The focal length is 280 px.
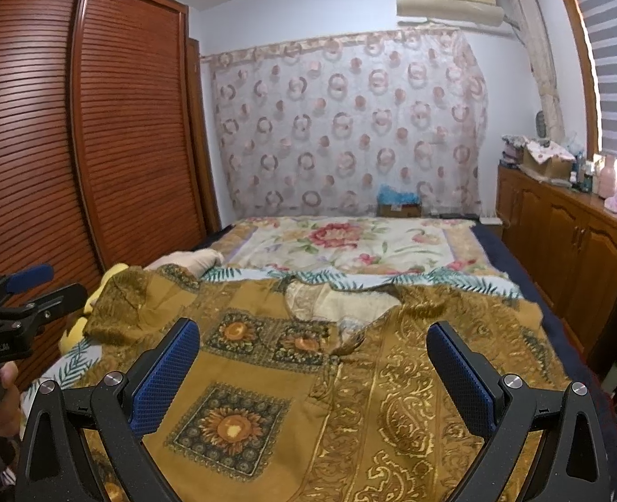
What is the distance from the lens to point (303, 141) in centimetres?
209.6

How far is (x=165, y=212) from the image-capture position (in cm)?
118.8

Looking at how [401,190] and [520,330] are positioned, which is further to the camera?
[401,190]

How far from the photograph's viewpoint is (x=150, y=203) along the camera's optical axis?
3.556 ft

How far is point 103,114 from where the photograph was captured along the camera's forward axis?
0.743 metres

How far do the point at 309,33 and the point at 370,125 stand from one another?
0.940 meters

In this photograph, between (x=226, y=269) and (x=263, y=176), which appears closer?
(x=226, y=269)

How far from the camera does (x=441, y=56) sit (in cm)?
153.9

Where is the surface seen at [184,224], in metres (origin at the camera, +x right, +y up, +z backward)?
(-0.643, 0.132, -1.328)

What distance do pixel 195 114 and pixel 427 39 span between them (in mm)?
1784

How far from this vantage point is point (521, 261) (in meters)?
1.515

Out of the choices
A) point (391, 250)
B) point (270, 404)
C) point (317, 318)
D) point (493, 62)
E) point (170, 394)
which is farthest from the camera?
point (493, 62)

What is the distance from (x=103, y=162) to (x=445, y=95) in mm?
2192

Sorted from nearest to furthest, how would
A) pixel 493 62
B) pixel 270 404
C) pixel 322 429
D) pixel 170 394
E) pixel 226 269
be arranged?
pixel 170 394
pixel 322 429
pixel 270 404
pixel 226 269
pixel 493 62

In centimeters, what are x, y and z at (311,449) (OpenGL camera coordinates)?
(0.2, -16.9, -19.1)

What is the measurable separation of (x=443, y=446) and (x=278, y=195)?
7.490ft

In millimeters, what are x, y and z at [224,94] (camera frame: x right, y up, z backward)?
(-743, 1352, -2045)

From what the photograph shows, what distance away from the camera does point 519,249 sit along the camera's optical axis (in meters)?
1.549

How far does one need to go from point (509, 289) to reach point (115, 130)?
4.283 feet

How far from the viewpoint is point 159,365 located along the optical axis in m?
0.074

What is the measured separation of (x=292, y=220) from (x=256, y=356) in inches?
53.26

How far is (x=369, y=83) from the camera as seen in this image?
70.81 inches
